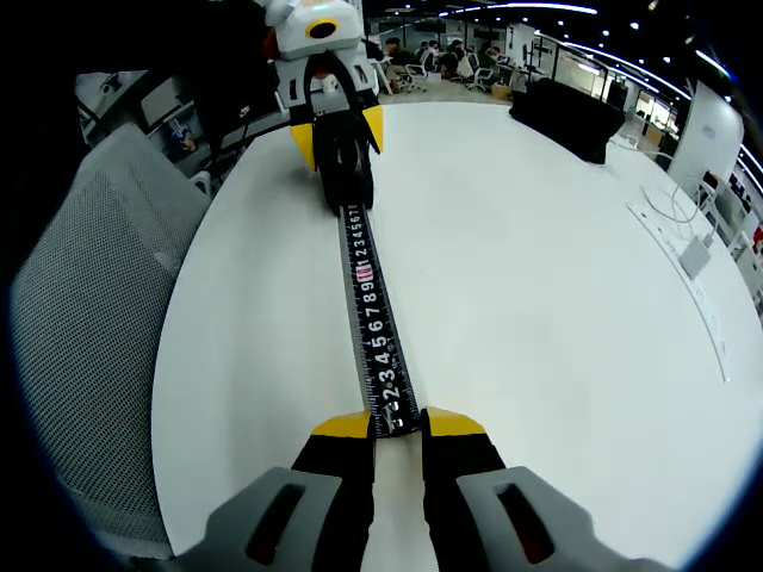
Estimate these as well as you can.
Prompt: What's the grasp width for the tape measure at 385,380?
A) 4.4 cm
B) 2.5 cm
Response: B

